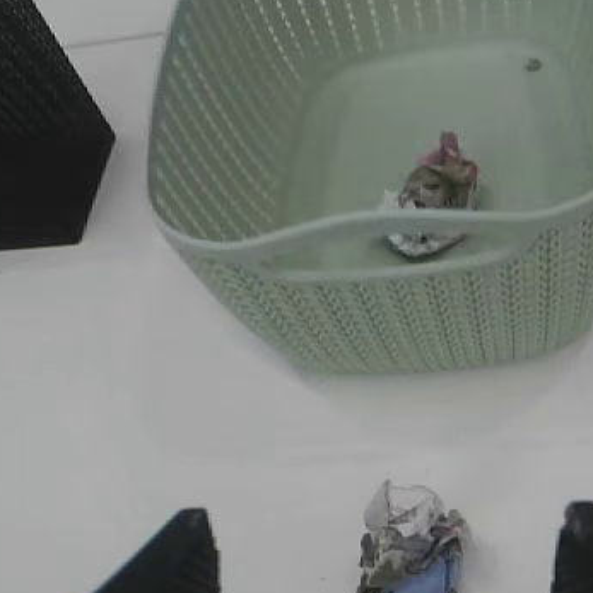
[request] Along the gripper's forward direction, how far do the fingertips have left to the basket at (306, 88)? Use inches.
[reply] 12 in from the fingertips.
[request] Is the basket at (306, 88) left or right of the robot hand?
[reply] Looks like left.
